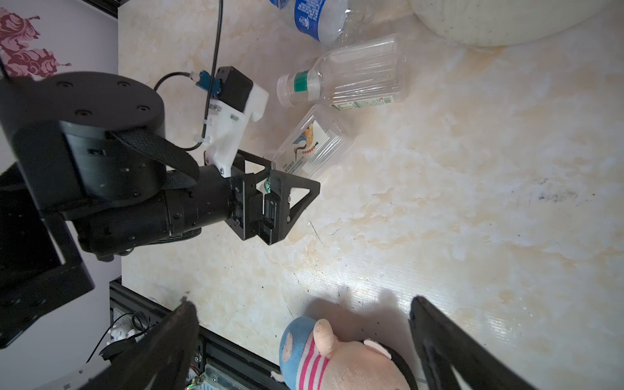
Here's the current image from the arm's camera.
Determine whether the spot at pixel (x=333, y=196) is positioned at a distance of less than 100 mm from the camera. no
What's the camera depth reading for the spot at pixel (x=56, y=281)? 137 mm
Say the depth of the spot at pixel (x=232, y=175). 210 mm
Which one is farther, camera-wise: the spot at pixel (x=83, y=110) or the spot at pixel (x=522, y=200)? the spot at pixel (x=522, y=200)
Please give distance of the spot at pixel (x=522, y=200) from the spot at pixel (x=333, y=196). 203 mm
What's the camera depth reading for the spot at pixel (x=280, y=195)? 204 mm
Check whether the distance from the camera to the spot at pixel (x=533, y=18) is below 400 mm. yes
